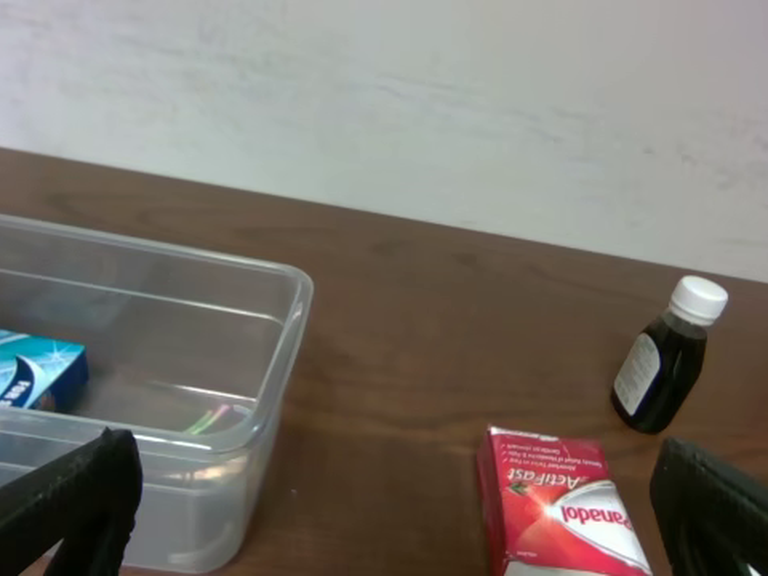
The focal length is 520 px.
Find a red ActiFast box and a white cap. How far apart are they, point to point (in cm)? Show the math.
Red ActiFast box: pixel (557, 522), depth ≈ 24.8 cm
White cap: pixel (700, 296), depth ≈ 32.6 cm
Difference across the image ≈ 15.6 cm
Depth difference = 32.6 − 24.8 = 7.8 cm
Total distance = √(difference across the image² + depth difference²) = √(15.6² + 7.8²) = 17.4 cm
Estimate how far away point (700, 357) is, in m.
0.339
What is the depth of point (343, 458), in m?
0.304
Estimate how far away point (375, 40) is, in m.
0.519
